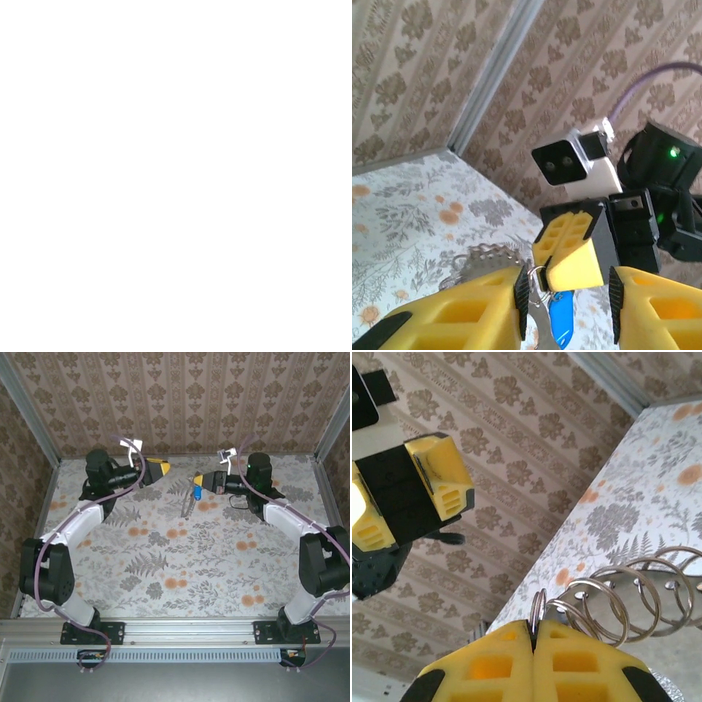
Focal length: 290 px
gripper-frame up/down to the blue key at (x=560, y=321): Down 0.10 metres.
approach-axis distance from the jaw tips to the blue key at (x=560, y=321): 0.06 metres.
